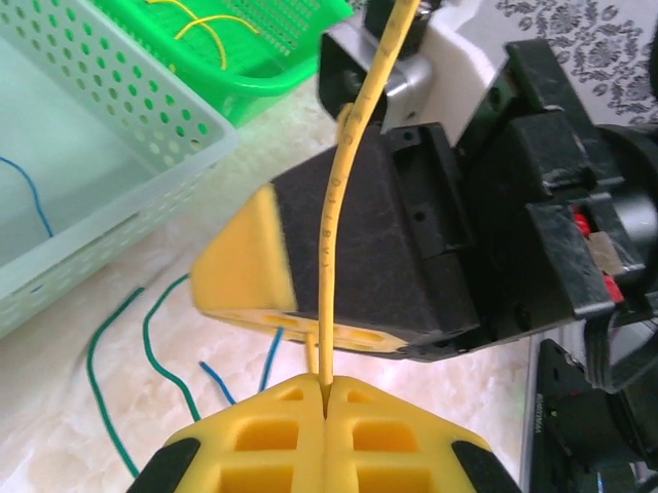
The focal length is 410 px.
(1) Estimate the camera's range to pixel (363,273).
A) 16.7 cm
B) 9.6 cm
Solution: B
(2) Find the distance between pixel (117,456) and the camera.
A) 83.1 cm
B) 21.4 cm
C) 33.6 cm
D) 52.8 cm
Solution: B
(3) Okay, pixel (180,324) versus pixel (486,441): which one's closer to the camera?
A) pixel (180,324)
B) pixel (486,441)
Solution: A
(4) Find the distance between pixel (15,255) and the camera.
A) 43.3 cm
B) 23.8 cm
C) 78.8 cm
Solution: B
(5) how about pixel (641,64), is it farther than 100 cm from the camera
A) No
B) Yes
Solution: A
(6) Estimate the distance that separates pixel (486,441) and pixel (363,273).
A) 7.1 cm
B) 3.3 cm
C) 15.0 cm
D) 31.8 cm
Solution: D
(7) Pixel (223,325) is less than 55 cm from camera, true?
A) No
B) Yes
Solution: B
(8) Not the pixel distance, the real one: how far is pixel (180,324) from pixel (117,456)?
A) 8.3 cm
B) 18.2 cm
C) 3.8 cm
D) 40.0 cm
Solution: A
